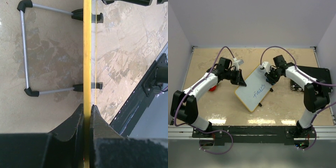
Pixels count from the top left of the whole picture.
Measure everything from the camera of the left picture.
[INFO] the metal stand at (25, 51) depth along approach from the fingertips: 11.4 cm
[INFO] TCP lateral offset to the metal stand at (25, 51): left 11.0 cm
